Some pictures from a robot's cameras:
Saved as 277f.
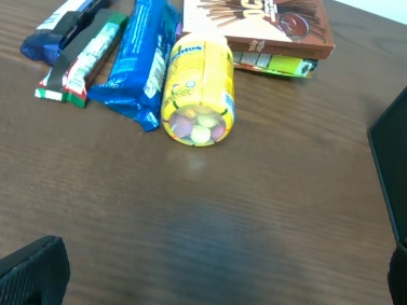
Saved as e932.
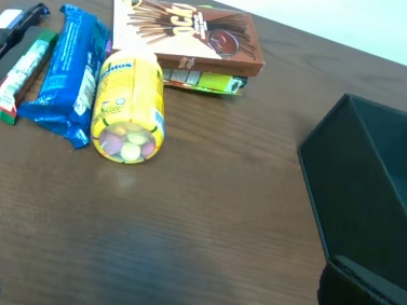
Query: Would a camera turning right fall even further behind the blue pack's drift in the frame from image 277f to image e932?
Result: yes
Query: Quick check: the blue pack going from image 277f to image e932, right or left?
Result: left
